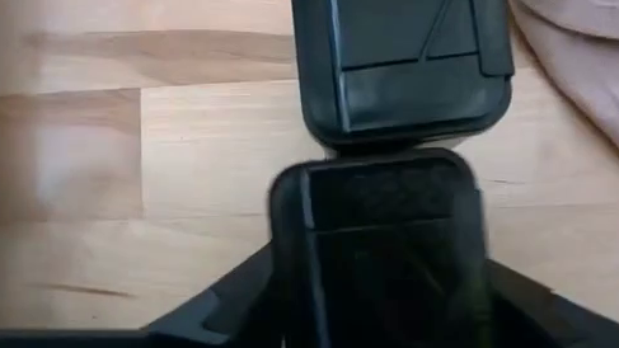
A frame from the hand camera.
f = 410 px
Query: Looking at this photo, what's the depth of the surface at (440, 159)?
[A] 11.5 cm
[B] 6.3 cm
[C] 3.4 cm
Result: [B]
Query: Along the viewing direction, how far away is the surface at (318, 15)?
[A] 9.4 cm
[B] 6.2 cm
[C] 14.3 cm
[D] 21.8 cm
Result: [B]
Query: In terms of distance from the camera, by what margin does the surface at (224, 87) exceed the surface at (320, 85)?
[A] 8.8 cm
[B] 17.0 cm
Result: [A]
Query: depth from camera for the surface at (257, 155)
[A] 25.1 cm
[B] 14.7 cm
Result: [B]
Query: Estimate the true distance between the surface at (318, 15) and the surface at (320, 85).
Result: 1.0 cm
